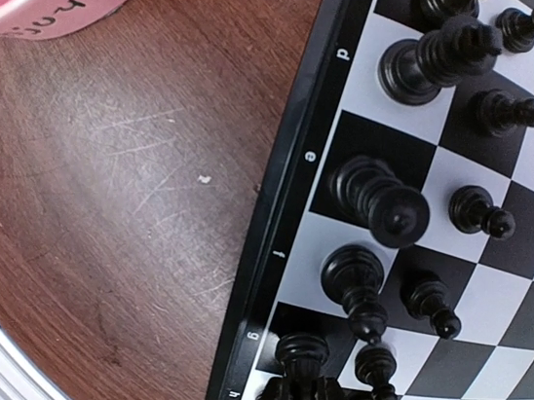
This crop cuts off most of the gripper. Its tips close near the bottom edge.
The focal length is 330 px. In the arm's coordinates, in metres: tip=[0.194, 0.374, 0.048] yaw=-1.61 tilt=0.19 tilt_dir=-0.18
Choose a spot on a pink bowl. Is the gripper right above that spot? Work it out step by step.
Pink bowl: pixel (89, 2)
Going straight down, the gripper lands at: (303, 393)
Error right in the picture ≈ -0.067 m
Error up in the picture ≈ 0.126 m
Picture right, in the arm's axes = (cos(yaw), sin(yaw)) = (cos(-1.61), sin(-1.61)) = (-0.039, -0.999)
Picture up, in the arm's axes = (-sin(yaw), cos(yaw)) = (0.999, -0.039)
Move = error right × picture right + error up × picture up = -0.067 × (-0.039, -0.999) + 0.126 × (0.999, -0.039) = (0.128, 0.062) m
New position = tip + move = (0.194, 0.374) + (0.128, 0.062) = (0.322, 0.436) m
Distance to move = √(0.128² + 0.062²) = 0.142 m
Lined up (within 0.02 m)? 0.142 ≥ 0.02, so no
